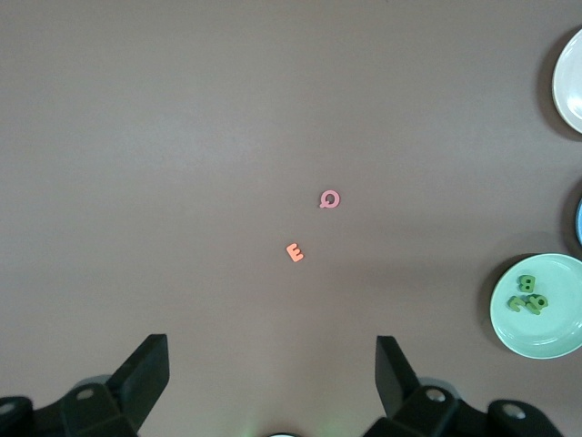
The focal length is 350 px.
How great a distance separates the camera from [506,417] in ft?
0.304

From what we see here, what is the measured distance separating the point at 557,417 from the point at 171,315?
2.576 ft

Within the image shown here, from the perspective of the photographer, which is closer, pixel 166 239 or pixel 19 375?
pixel 166 239

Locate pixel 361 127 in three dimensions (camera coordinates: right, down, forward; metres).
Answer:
(0.120, -0.168, 0.628)

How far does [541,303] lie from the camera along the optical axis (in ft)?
2.114

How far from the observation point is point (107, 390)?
10.8 centimetres

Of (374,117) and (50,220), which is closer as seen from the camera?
(374,117)

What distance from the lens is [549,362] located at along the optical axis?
26.53 inches

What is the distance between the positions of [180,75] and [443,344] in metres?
0.702

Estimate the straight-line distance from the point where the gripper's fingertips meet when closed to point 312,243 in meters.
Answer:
0.497

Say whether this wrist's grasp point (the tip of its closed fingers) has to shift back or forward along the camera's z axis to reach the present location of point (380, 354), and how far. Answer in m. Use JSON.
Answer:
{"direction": "back", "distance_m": 0.023}

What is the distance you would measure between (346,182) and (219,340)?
0.392m

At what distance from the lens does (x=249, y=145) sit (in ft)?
2.096

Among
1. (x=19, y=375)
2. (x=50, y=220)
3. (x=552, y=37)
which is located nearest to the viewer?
(x=552, y=37)

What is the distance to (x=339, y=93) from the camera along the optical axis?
62.1cm

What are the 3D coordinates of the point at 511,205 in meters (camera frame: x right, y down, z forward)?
(0.396, -0.031, 0.636)

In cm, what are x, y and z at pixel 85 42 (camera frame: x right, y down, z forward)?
(-37.4, -32.2, 62.4)

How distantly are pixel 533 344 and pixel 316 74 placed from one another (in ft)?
2.108

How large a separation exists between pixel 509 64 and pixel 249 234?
21.53 inches

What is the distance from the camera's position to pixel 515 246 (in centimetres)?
64.6

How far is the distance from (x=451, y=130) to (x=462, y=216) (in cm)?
15.5

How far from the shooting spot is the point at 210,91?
0.628 m

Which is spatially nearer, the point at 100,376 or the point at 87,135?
the point at 87,135

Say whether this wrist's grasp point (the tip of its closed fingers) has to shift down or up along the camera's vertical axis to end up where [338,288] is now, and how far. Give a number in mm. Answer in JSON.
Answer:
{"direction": "down", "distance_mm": 62}

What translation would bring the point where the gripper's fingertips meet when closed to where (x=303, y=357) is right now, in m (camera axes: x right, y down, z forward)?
(0.029, 0.203, 0.527)

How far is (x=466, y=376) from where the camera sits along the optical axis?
2.244ft

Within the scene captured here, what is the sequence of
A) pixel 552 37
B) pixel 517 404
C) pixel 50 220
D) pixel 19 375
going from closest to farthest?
pixel 517 404 → pixel 552 37 → pixel 50 220 → pixel 19 375
